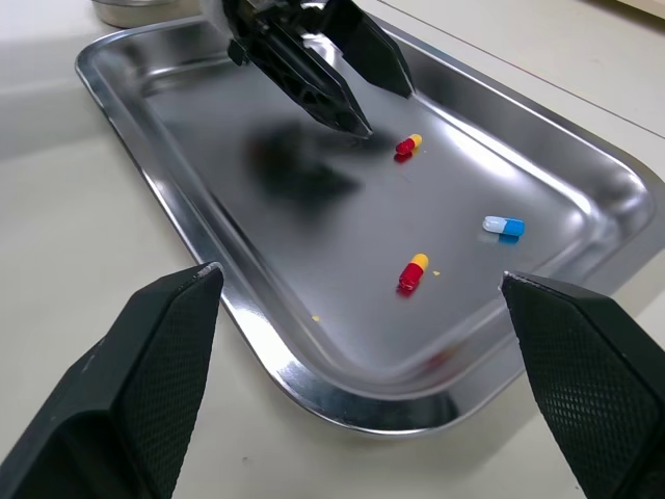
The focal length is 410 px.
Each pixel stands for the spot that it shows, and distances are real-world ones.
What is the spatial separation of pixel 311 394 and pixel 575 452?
0.220 ft

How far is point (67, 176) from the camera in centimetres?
20.4

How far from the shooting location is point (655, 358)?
0.063 meters

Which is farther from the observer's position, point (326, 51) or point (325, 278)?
point (326, 51)

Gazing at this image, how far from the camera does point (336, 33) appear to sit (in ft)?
0.840

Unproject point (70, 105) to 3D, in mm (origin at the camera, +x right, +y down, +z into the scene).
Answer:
(-159, -92, 246)

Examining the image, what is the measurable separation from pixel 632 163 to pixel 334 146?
0.160 m

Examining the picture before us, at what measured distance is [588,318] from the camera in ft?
0.235

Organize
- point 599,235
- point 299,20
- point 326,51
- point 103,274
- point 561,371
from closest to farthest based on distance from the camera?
1. point 561,371
2. point 103,274
3. point 599,235
4. point 299,20
5. point 326,51

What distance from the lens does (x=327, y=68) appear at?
8.13 inches

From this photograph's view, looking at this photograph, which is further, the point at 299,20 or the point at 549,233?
the point at 299,20

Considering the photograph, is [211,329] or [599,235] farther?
[599,235]

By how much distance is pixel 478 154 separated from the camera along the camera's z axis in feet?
0.795

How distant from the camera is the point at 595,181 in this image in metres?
0.214

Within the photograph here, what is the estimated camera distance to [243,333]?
12.9cm

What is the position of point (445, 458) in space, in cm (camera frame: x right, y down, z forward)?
(3.6, 6.4, 12.5)

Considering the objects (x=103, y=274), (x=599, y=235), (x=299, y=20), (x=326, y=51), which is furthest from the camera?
(x=326, y=51)

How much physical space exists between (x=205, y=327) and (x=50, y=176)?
172 millimetres

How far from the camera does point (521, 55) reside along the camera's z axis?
33.7 centimetres

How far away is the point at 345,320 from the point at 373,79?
0.178 m

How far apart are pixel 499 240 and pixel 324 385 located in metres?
0.123

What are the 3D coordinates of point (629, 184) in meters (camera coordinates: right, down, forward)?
(0.154, -0.036, 0.203)

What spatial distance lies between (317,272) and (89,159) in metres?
0.141
